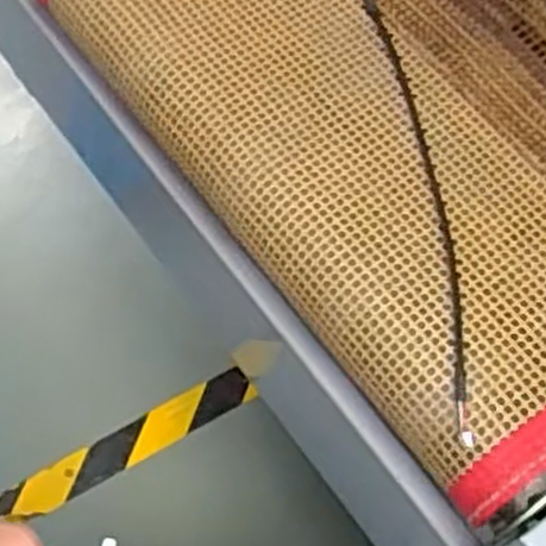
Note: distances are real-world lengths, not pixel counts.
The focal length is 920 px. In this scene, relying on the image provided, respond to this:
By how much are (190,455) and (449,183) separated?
598 mm

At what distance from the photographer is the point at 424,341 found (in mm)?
422

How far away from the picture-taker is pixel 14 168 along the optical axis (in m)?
1.152

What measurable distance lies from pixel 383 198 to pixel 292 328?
3.24 inches

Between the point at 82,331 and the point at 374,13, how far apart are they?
29.58 inches

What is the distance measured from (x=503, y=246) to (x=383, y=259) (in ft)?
0.197

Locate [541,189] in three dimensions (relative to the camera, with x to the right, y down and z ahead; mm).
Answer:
(137, -42, 465)

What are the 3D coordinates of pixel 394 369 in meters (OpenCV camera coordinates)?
(0.057, 0.045, 0.422)

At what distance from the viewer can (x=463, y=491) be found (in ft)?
1.342

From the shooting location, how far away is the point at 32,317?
1.154 m

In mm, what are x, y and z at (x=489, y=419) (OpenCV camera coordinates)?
(97, 66, 403)

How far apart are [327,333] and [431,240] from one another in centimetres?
6.8

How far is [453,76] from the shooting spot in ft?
1.626

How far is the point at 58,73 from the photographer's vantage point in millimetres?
589

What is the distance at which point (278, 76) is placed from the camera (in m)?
0.502

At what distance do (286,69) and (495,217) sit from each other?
0.140 metres

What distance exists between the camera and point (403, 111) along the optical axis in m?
0.486

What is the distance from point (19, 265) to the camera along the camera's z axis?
112.6cm
